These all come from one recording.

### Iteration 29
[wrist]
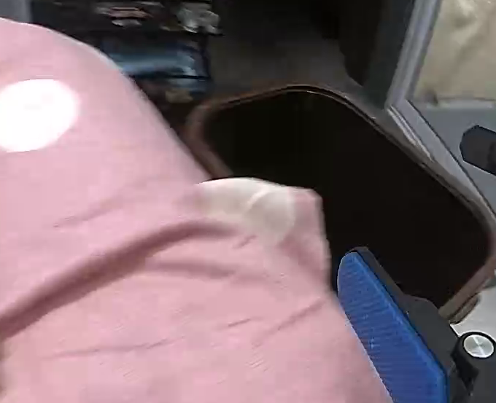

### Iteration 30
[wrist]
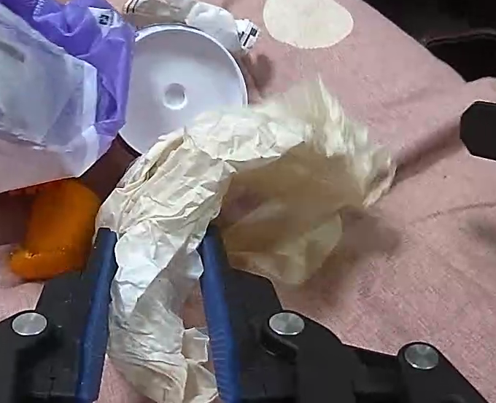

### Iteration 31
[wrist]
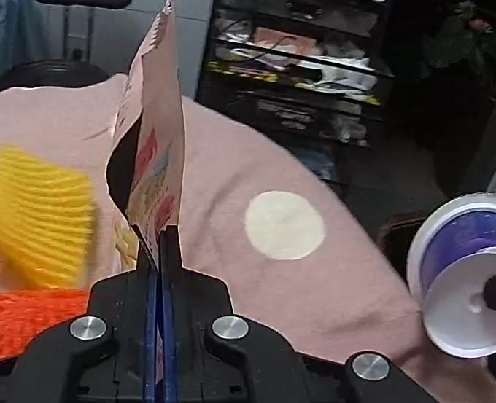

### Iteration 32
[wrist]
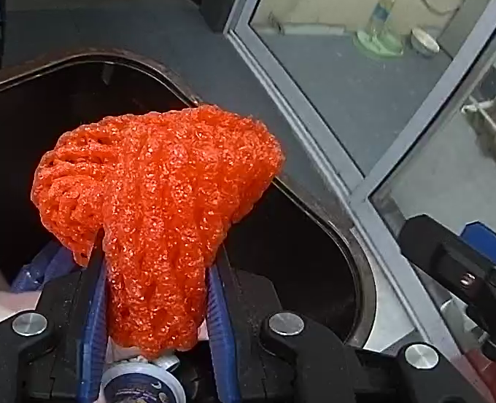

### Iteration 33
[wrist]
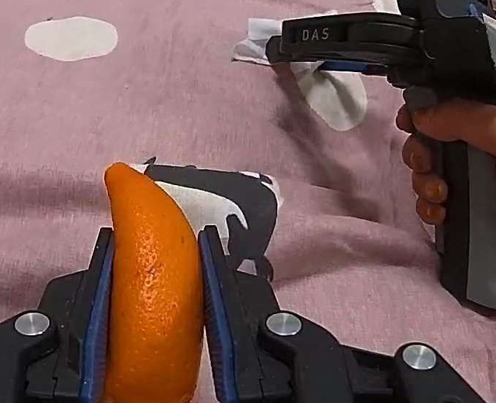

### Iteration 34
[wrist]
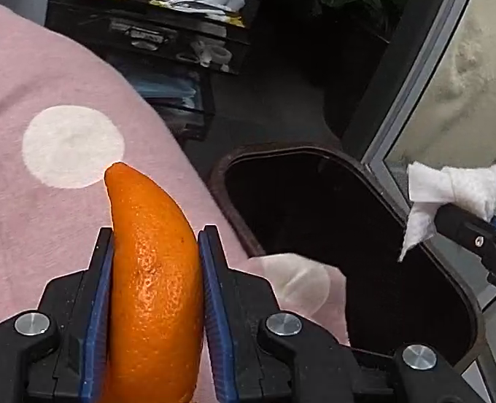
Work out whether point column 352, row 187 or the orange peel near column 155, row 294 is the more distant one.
point column 352, row 187
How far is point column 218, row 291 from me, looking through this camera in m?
0.096
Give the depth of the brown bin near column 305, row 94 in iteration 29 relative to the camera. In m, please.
0.493
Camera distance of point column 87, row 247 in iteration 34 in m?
0.231
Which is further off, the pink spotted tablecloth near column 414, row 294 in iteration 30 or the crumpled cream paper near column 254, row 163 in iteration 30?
pink spotted tablecloth
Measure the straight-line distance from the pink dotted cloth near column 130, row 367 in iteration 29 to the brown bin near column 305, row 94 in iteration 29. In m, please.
0.390
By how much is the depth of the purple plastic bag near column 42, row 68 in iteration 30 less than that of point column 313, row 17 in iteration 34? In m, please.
1.892
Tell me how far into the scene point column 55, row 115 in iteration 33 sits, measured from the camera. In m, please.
0.230
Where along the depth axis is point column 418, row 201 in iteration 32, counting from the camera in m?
1.183
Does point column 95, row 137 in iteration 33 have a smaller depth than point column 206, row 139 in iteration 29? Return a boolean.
true
